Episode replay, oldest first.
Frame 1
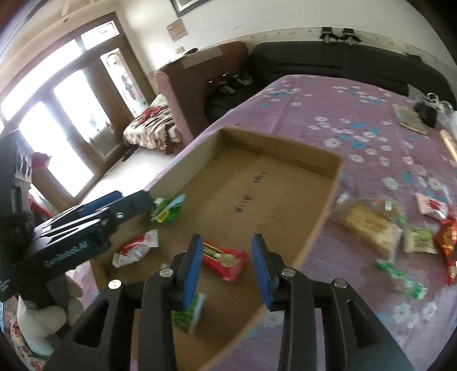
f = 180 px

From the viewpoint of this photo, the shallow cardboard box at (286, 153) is 9.0in away.
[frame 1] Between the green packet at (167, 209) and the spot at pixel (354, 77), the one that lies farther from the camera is the spot at pixel (354, 77).
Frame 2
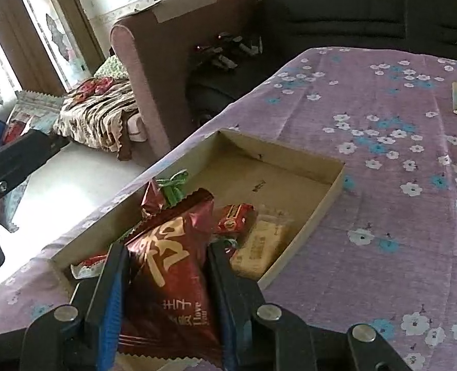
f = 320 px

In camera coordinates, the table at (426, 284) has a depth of 9.5in.
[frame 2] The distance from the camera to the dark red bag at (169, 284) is 3.7in.
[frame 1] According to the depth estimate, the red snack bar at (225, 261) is 6.3in from the camera.
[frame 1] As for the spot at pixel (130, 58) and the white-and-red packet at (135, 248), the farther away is the spot at pixel (130, 58).
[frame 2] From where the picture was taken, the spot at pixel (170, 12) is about 51.5in away.
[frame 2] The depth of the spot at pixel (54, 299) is 12.1in.
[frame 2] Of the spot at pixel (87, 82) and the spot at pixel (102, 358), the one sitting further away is the spot at pixel (87, 82).
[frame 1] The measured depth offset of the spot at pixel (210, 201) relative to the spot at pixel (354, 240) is 3.5in.
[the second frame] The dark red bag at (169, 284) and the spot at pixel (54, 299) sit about 11.6in from each other.
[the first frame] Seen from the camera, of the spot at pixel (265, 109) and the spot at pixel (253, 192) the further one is the spot at pixel (265, 109).
